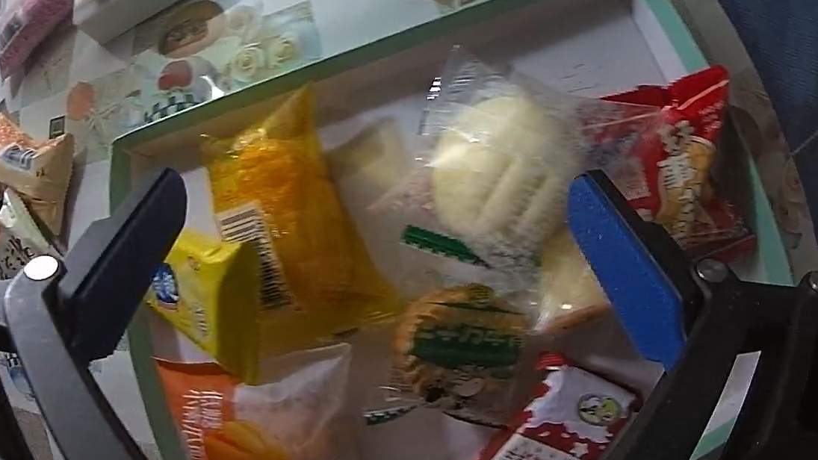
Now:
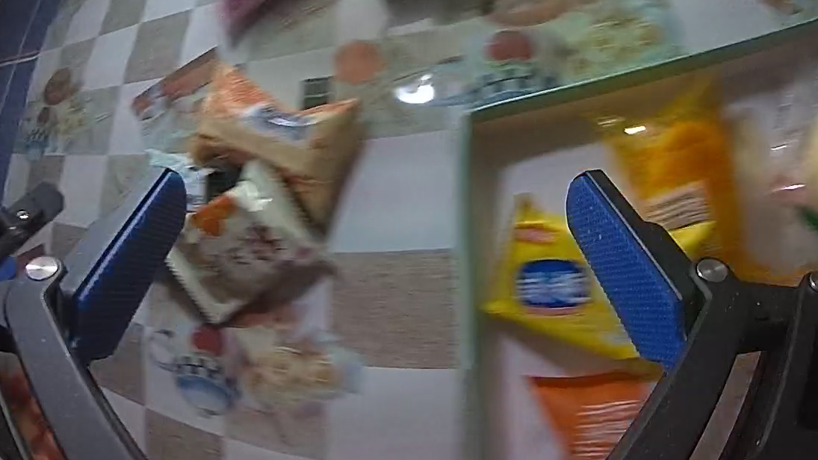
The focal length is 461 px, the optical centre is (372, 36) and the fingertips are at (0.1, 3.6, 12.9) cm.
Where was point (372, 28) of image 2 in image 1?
[92, 71]
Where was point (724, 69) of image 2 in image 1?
[349, 79]
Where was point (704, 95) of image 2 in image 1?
[292, 113]
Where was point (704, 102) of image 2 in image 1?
[291, 119]
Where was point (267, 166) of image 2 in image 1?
[13, 193]
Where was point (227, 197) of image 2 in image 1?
out of view
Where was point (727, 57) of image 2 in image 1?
[337, 69]
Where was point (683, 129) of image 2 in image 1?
[255, 148]
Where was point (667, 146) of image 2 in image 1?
[241, 165]
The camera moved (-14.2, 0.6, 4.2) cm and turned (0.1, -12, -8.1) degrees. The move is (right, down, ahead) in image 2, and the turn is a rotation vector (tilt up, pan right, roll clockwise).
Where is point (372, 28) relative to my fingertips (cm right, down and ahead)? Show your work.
Same point in image 1: (92, 71)
Lens distortion: too large to triangulate
Depth by eye ≈ 28.3 cm
Right of the camera = (x − centre x) × depth ÷ focal length = (372 − 372) × 28.3 ÷ 461 = 0.0 cm
Down from the camera = (y − centre y) × depth ÷ focal length = (28 − 36) × 28.3 ÷ 461 = -0.5 cm
From the fingertips = (right, down, depth) − fingertips = (0.0, -0.5, 28.3) − (0.1, 3.6, 12.9) = (-0.1, -4.1, 15.4) cm
Between the fingers? no
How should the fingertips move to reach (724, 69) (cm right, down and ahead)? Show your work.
Same point in image 1: (349, 79)
Lens distortion: too large to triangulate
Depth by eye ≈ 17.5 cm
Right of the camera ≈ 17.1 cm
Down from the camera ≈ 1.6 cm
From the fingertips = (right, down, depth) − fingertips = (17.1, 1.6, 17.5) − (0.1, 3.6, 12.9) = (17.0, -2.0, 4.6) cm
Between the fingers? no
